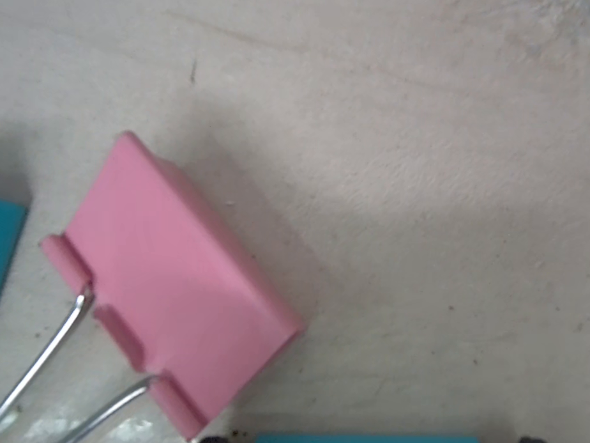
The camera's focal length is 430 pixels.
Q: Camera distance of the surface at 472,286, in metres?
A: 0.102
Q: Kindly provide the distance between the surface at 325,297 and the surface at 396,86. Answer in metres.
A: 0.055
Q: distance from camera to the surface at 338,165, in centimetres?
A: 11.1
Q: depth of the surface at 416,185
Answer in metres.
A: 0.108
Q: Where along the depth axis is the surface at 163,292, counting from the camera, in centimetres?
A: 9.3
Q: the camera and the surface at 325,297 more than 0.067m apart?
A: Yep.
